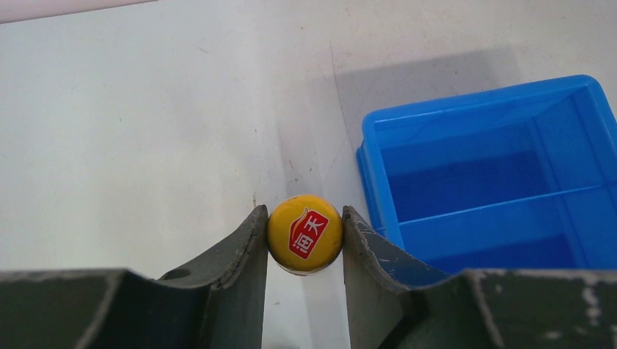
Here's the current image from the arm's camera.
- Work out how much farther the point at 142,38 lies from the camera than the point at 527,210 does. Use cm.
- 5.9 cm
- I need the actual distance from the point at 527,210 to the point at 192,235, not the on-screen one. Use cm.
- 33.9 cm
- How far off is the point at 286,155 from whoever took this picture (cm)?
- 33.4 cm
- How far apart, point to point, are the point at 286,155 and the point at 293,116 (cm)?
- 4.4 cm
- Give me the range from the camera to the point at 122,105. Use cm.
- 35.0 cm
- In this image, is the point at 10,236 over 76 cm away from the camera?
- no
